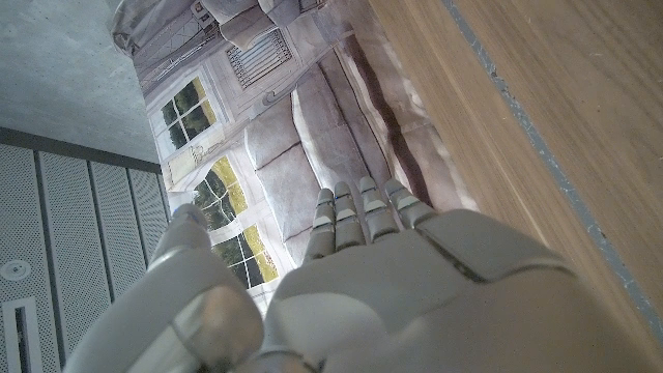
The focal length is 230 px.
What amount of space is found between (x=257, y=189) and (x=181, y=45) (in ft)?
2.16

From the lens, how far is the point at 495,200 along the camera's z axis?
43.3 cm

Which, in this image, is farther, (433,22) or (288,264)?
(288,264)

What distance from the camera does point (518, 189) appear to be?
35.0cm

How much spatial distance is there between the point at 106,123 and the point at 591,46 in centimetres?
179.2

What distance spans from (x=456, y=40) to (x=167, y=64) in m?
0.98

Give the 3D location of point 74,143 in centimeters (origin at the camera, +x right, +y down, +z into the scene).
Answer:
(-140.2, -24.9, 128.1)

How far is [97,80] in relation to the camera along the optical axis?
3.433 feet

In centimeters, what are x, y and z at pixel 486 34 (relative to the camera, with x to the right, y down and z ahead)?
(19.6, -17.7, 28.2)

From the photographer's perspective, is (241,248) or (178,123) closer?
(241,248)

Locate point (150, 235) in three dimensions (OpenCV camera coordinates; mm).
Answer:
(-1102, 251, 1448)

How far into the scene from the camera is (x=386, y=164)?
1.851ft

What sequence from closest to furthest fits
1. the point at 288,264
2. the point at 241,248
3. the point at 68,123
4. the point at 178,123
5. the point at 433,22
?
the point at 433,22 → the point at 288,264 → the point at 241,248 → the point at 178,123 → the point at 68,123

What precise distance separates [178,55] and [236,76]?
292mm

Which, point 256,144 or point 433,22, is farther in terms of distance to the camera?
point 256,144

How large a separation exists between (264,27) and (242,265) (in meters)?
0.70

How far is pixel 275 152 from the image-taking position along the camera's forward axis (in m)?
0.61

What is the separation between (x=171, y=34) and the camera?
87.5 centimetres

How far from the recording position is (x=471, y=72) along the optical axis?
341 mm

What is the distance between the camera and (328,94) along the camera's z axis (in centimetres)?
59.8

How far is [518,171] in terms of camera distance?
0.33 m

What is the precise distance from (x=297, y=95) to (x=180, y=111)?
47.8cm

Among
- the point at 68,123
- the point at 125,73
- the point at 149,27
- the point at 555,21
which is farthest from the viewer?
the point at 68,123
